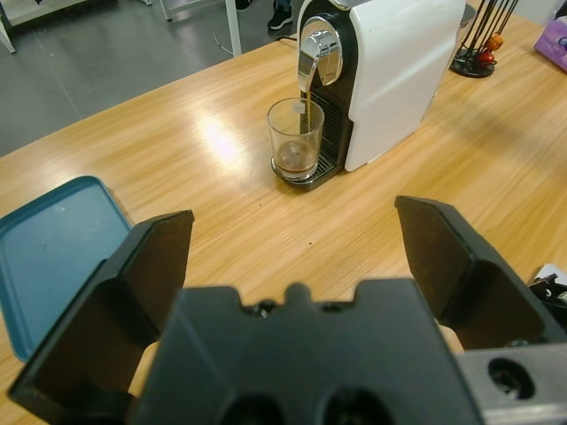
<question>Range to the coffee (mm)?</question>
<answer>352 mm</answer>
<question>Could you tell me the width of the coffee (mm)?</question>
<answer>55 mm</answer>
